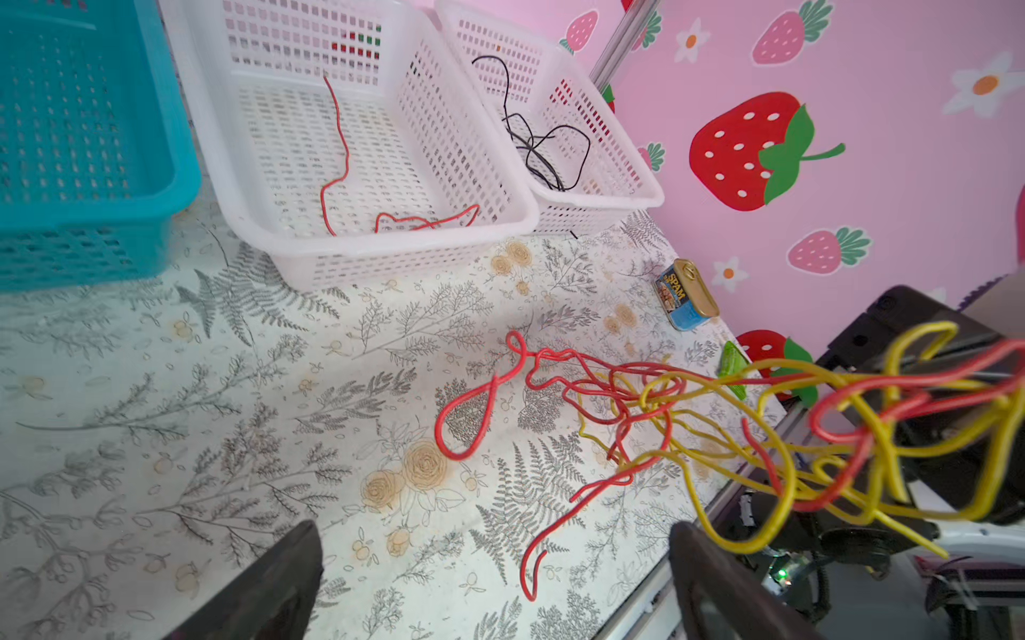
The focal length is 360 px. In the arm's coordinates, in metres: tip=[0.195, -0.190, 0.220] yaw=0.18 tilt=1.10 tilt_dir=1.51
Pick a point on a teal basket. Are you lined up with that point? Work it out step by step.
Teal basket: pixel (97, 152)
Spot straight below the gripper: (363, 573)
Gap right in the picture ≈ -0.271 m
Gap up in the picture ≈ 0.282 m
Picture right, in the arm's axes = (cos(yaw), sin(yaw)) = (cos(0.18), sin(0.18)) = (0.984, 0.179)
Picture up, in the arm's axes = (-sin(yaw), cos(yaw)) = (-0.179, 0.984)
Move = gap right × picture right + gap up × picture up = -0.271 × (0.984, 0.179) + 0.282 × (-0.179, 0.984) = (-0.317, 0.229) m
Goal = tip + move = (0.195, -0.190) + (-0.317, 0.229) = (-0.122, 0.039) m
Length of the move = √((-0.317)² + 0.229²) = 0.391 m
Lined up (within 0.02 m)? 0.391 ≥ 0.02, so no
